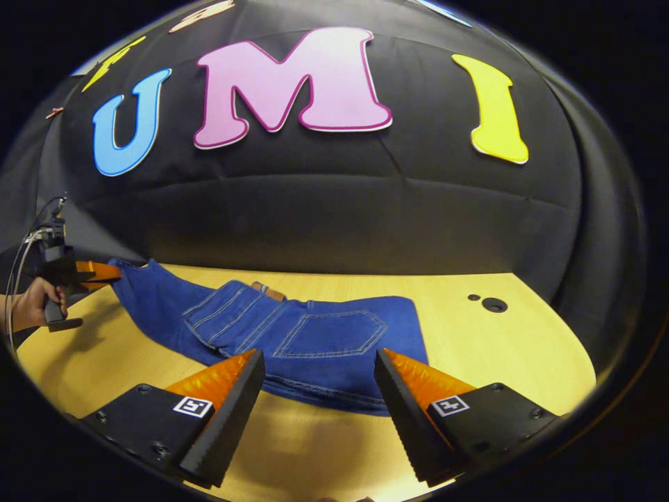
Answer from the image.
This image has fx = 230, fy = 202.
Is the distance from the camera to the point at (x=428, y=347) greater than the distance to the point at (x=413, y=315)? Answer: no
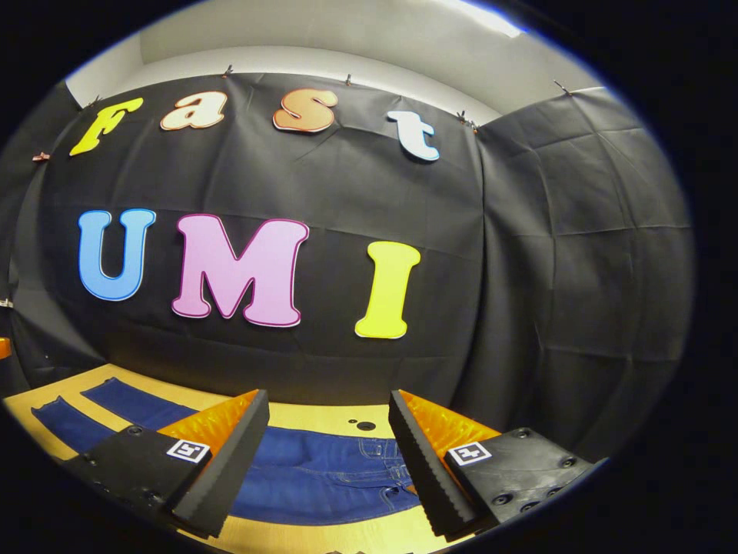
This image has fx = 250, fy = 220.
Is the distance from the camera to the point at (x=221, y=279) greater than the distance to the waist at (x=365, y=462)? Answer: yes
